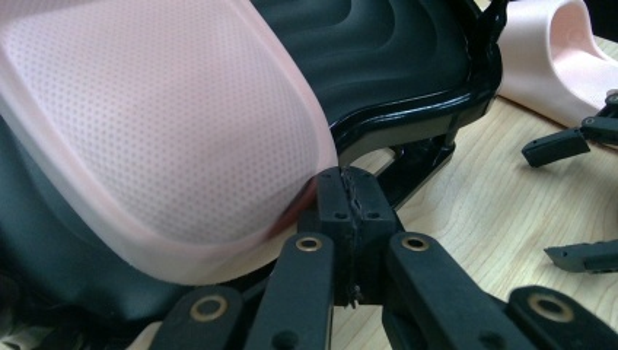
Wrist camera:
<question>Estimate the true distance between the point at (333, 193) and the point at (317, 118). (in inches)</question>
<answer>The distance is about 1.3 inches.</answer>
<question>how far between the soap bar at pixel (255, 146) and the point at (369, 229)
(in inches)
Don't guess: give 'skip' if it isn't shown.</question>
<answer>skip</answer>
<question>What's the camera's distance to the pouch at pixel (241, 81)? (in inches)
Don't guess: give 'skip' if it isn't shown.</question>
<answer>skip</answer>
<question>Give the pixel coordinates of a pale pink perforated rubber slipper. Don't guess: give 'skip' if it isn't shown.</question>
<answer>(159, 131)</answer>
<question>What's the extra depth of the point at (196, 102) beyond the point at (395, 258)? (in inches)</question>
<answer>Roughly 1.1 inches.</answer>
